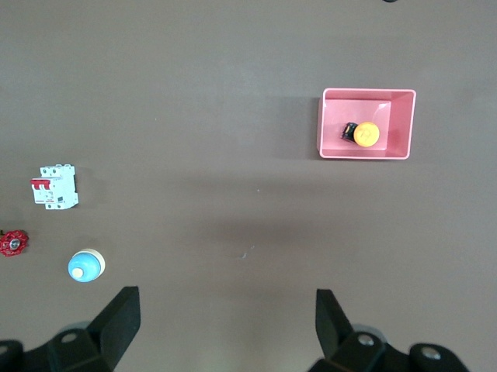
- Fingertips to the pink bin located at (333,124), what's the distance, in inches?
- Approx. 17.6 inches.
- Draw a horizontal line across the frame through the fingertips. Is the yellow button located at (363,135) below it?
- No.
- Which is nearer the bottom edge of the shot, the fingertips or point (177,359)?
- Point (177,359).
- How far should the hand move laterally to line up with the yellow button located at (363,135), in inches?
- Right 7.5 inches.
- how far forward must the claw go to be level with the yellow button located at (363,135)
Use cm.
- Approx. 31.6 centimetres.
